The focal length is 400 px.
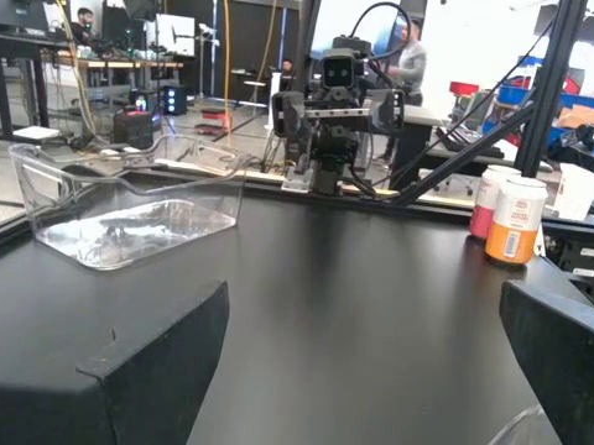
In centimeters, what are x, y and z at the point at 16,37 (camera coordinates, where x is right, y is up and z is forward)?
(-232.6, 154.4, 357.7)

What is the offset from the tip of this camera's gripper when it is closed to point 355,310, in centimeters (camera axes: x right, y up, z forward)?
(4.5, -7.9, 33.6)

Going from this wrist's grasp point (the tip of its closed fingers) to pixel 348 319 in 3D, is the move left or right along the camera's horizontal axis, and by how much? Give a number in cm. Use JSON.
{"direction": "right", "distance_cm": 3.5}

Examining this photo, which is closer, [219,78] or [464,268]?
[464,268]

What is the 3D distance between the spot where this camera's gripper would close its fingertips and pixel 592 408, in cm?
5.4

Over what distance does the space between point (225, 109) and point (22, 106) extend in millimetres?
1878

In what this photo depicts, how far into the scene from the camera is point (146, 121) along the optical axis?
424.5 centimetres

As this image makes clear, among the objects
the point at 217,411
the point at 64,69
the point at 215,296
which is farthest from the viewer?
the point at 64,69

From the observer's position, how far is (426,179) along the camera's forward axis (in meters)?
0.793

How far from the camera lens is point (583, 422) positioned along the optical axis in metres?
0.074

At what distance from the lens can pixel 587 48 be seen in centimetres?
345.2

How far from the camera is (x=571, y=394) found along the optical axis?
7.7 centimetres

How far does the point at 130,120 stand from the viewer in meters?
4.117

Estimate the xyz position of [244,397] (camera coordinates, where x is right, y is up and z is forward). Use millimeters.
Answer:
(-40, -136, 314)

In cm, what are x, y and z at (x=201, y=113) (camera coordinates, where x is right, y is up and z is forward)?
(-102.5, 118.5, 446.3)

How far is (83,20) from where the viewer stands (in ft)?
12.150

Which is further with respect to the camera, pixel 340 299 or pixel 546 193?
pixel 546 193

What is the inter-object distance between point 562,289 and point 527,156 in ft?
0.873

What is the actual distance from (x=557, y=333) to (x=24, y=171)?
0.573 m

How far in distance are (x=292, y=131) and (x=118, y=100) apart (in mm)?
4096

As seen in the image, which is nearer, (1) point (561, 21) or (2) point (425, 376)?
(2) point (425, 376)

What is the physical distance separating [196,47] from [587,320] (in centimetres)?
467.4

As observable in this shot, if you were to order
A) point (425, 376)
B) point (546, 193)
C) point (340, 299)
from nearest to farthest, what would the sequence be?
point (425, 376), point (340, 299), point (546, 193)

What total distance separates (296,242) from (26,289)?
327 mm

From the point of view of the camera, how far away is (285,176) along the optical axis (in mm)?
863

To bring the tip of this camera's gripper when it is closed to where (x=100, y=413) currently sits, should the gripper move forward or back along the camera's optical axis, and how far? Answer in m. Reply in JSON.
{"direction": "back", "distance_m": 0.050}

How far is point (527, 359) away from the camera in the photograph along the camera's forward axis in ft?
0.302
